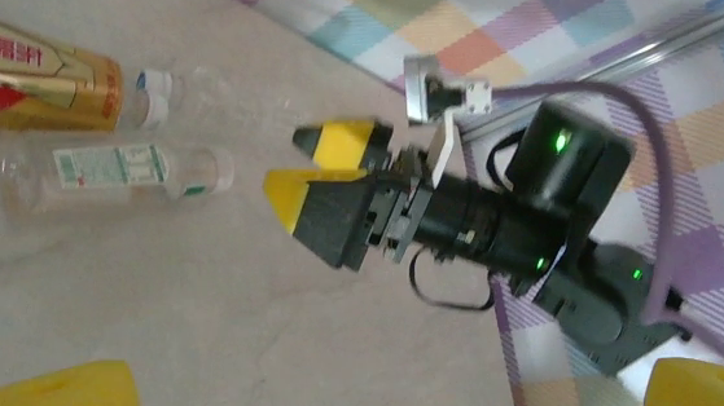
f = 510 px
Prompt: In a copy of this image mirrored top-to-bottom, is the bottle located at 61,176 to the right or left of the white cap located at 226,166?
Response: left

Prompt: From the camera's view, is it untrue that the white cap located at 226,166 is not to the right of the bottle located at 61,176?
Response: yes

